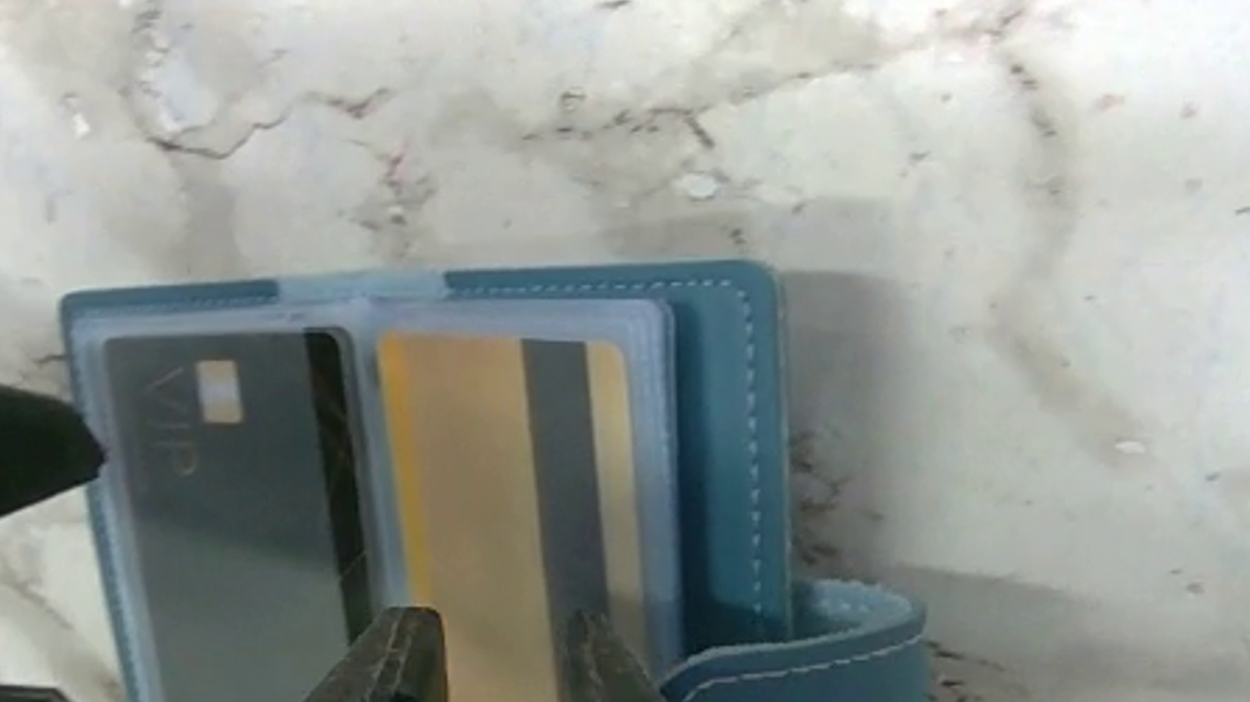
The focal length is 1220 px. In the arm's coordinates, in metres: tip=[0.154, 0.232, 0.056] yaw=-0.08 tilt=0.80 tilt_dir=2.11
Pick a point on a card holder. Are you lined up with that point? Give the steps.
Card holder: pixel (795, 681)
Going straight down, the gripper lands at: (584, 591)
Gap right in the picture: about 0.035 m
Gap up in the picture: about -0.001 m
Picture right, in the arm's axes = (cos(yaw), sin(yaw)) = (cos(-0.08), sin(-0.08)) = (0.997, -0.080)
Picture up, in the arm's axes = (-sin(yaw), cos(yaw)) = (0.080, 0.997)
Move = gap right * picture right + gap up * picture up = 0.035 * (0.997, -0.080) + (-0.001) * (0.080, 0.997) = (0.035, -0.004) m
Target = tip + move = (0.154, 0.232) + (0.035, -0.004) = (0.189, 0.228) m
Length of the move = sqrt(0.035^2 + (-0.004)^2) = 0.035 m
Lined up (within 0.02 m)? 0.035 >= 0.02, so no
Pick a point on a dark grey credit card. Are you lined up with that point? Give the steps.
Dark grey credit card: pixel (227, 401)
Going straight down, the gripper lands at: (584, 591)
Gap right in the picture: about -0.077 m
Gap up in the picture: about 0.018 m
Picture right, in the arm's axes = (cos(yaw), sin(yaw)) = (cos(-0.08), sin(-0.08)) = (0.997, -0.080)
Picture up, in the arm's axes = (-sin(yaw), cos(yaw)) = (0.080, 0.997)
Move = gap right * picture right + gap up * picture up = -0.077 * (0.997, -0.080) + 0.018 * (0.080, 0.997) = (-0.075, 0.024) m
Target = tip + move = (0.154, 0.232) + (-0.075, 0.024) = (0.079, 0.256) m
Length of the move = sqrt((-0.075)^2 + 0.024^2) = 0.079 m
Lined up (within 0.02 m)? 0.079 >= 0.02, so no
